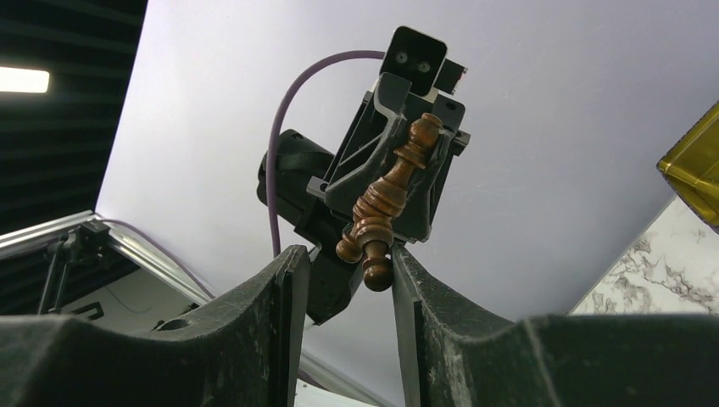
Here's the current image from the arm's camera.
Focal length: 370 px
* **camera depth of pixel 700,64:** 0.474 m.
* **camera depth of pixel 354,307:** 0.724 m.
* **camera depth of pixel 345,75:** 0.612 m.
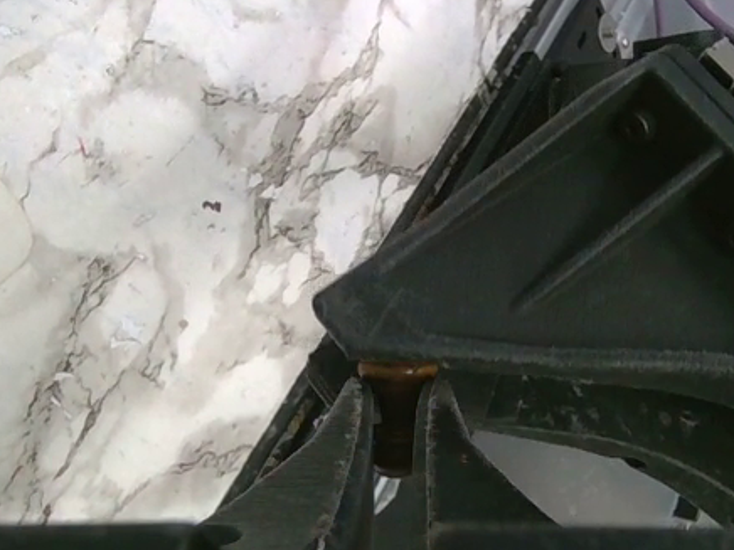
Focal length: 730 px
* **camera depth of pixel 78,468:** 0.294 m.
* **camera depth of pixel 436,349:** 0.132 m.
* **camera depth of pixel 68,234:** 0.286 m.
